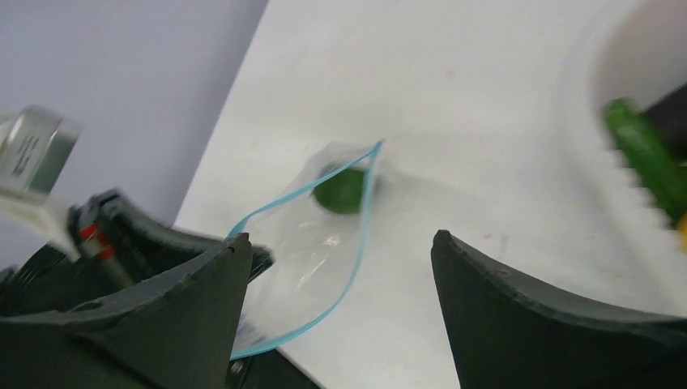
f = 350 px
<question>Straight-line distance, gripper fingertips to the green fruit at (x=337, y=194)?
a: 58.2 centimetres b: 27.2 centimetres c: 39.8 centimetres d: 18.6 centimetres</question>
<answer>b</answer>
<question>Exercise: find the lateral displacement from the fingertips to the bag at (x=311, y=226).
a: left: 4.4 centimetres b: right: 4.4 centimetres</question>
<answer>a</answer>
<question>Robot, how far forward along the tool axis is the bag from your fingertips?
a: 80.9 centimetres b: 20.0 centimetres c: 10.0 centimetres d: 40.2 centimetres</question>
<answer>b</answer>
